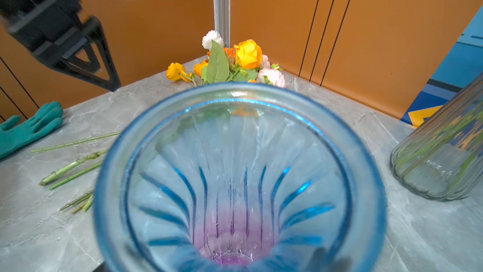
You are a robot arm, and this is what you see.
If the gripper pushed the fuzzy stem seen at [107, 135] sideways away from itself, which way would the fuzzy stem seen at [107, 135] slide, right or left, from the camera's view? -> left
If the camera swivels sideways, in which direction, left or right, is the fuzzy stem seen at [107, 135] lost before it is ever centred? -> right
